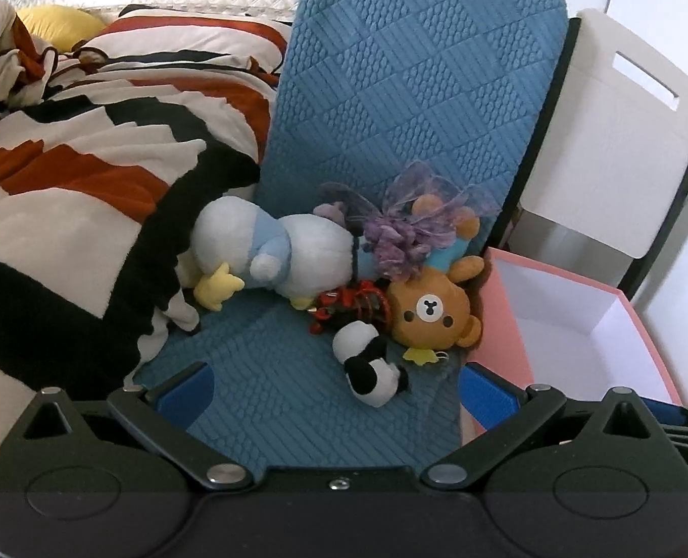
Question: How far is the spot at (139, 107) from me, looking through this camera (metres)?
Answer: The camera is 0.484 m from the spot at (139, 107).

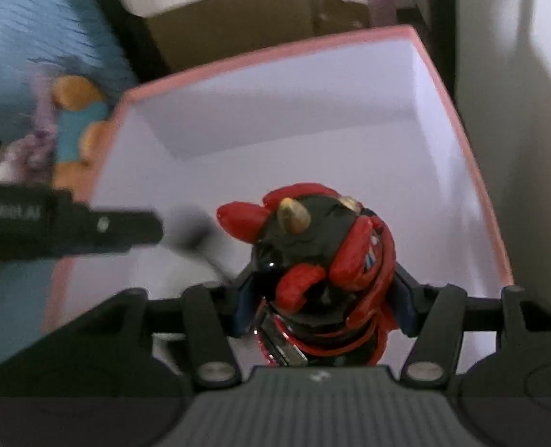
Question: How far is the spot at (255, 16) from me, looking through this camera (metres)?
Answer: The camera is 0.686 m from the spot at (255, 16).

